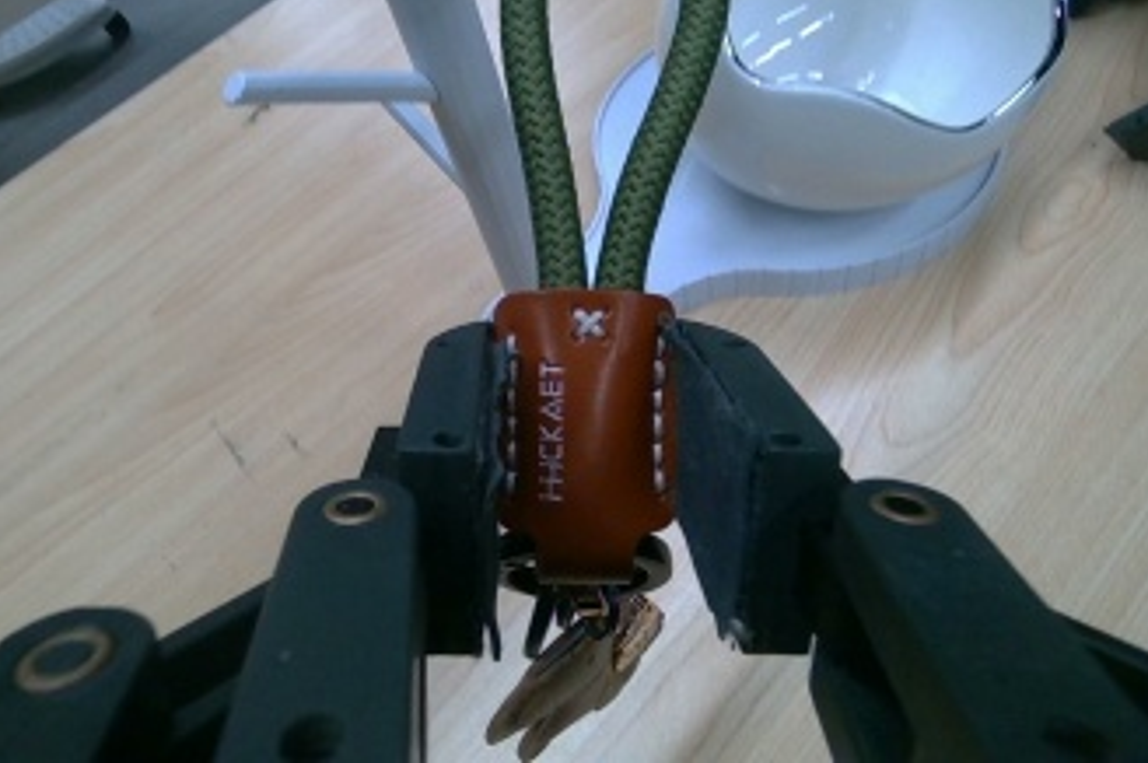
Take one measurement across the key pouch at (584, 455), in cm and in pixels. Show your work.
Actual span ≈ 3.5 cm
Endpoints: (584, 292), (584, 582)
Span in the image = 582 - 292 = 290 px
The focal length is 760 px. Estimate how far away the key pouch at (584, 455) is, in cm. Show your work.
Distance from the camera = focal length × actual span / span in the image = 760 × 3.5 / 290 = 9.2 cm
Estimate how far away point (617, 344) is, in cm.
9.1
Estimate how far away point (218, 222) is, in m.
0.387
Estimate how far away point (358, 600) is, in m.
0.060
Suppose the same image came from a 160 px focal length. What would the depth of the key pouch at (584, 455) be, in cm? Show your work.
Distance from the camera = focal length × actual span / span in the image = 160 × 3.5 / 290 = 1.9 cm
